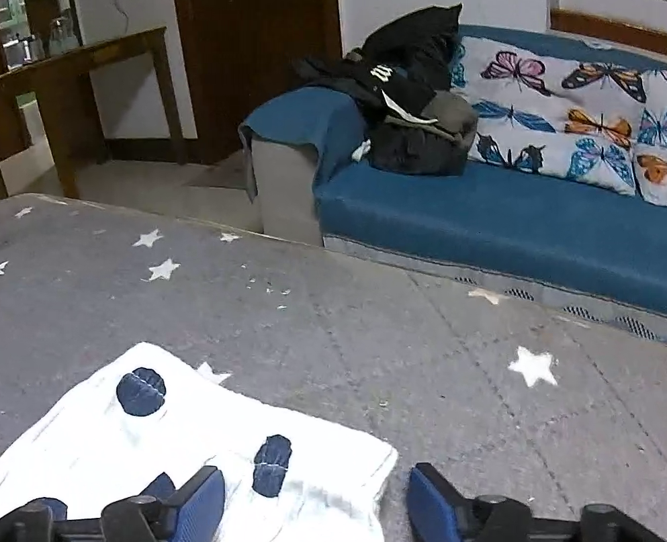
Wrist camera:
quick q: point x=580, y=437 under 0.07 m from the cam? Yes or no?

No

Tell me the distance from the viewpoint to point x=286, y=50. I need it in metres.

Approximately 2.134 m

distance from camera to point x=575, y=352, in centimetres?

Approximately 21.2 cm

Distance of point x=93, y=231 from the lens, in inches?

Approximately 14.2 in

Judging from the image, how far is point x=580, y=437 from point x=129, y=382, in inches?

Approximately 6.8 in

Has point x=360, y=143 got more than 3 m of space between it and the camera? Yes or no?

No

